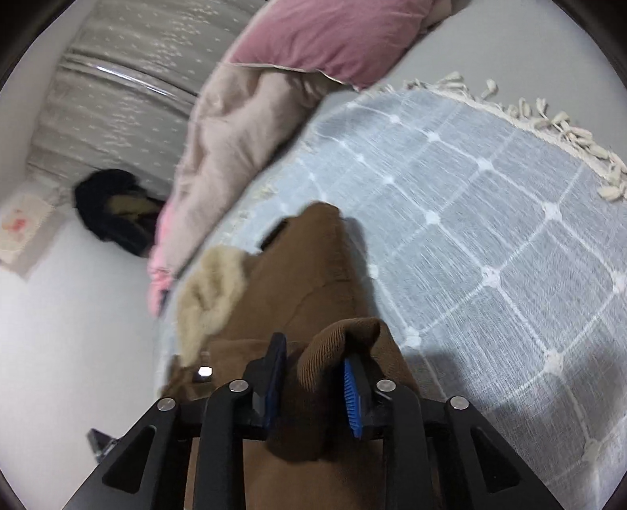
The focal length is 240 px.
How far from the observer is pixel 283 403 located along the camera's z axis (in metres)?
0.086

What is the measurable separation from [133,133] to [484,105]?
223.1 centimetres

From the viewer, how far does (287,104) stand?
18.71 inches

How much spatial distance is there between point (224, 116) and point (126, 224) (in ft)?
5.427

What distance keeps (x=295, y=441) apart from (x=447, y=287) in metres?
0.140

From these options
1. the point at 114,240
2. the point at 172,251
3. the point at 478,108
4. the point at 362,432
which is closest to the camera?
the point at 362,432

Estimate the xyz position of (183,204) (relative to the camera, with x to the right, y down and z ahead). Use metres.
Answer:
(-0.425, -0.173, 0.708)

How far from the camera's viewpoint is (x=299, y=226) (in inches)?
9.47

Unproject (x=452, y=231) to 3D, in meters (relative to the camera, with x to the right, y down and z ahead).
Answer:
(0.108, -0.021, 0.168)

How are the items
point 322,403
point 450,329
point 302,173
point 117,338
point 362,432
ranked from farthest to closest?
point 117,338
point 302,173
point 450,329
point 322,403
point 362,432

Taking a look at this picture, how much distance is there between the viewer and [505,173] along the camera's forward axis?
0.143 metres

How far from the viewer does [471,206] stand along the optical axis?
6.34 inches

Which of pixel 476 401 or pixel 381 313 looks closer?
pixel 476 401

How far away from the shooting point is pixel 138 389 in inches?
42.18

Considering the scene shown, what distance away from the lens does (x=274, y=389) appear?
0.075 m

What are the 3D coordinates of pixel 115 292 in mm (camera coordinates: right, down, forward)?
(-1490, 246, 1369)

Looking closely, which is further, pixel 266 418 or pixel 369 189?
pixel 369 189

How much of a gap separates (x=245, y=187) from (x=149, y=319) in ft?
4.895

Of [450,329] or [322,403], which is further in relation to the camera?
[450,329]

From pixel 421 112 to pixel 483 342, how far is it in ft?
0.821

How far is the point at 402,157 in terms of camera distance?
9.29 inches

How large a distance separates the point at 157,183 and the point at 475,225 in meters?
2.280

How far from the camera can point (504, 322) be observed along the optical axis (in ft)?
0.374
